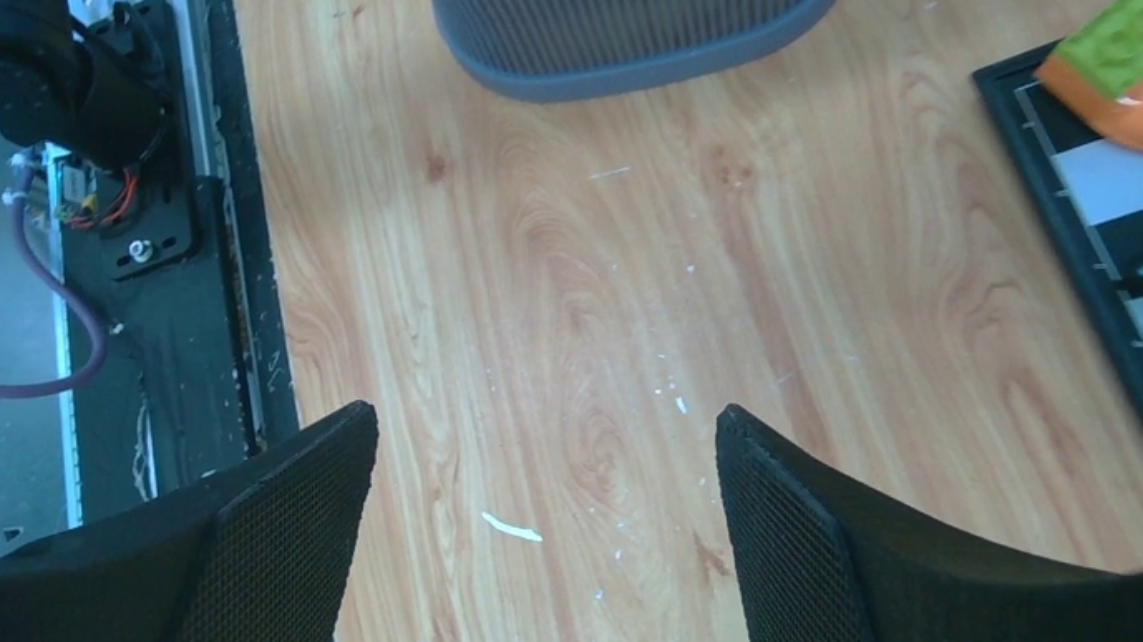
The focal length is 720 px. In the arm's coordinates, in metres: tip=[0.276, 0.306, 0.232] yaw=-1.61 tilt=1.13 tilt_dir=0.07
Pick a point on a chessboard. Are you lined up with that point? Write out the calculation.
Chessboard: pixel (1113, 193)
Where the gripper would land if lowered straight down: (658, 470)
Gap right in the image ≈ 0.204 m
Gap up in the image ≈ 0.115 m
Image right, in the arm's axes = (cos(yaw), sin(yaw)) = (cos(-1.61), sin(-1.61)) = (-0.039, -0.999)
Image up, in the arm's axes = (-sin(yaw), cos(yaw)) = (0.999, -0.039)
Move = gap right × image right + gap up × image up = 0.204 × (-0.039, -0.999) + 0.115 × (0.999, -0.039) = (0.107, -0.208) m
New position = tip + move = (0.276, 0.306) + (0.107, -0.208) = (0.383, 0.098) m
Distance to move = √(0.107² + (-0.208)²) = 0.234 m
Lined up (within 0.02 m)? 0.234 ≥ 0.02, so no
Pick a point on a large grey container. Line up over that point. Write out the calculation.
Large grey container: pixel (581, 14)
Where the gripper would land if lowered straight down: (658, 470)
Gap right in the image ≈ -0.024 m
Gap up in the image ≈ 0.212 m
Image right, in the arm's axes = (cos(yaw), sin(yaw)) = (cos(-1.61), sin(-1.61)) = (-0.039, -0.999)
Image up, in the arm's axes = (-sin(yaw), cos(yaw)) = (0.999, -0.039)
Move = gap right × image right + gap up × image up = -0.024 × (-0.039, -0.999) + 0.212 × (0.999, -0.039) = (0.213, 0.016) m
New position = tip + move = (0.276, 0.306) + (0.213, 0.016) = (0.489, 0.322) m
Distance to move = √(0.213² + 0.016²) = 0.214 m
Lined up to begin with (within 0.02 m)? 0.214 ≥ 0.02, so no
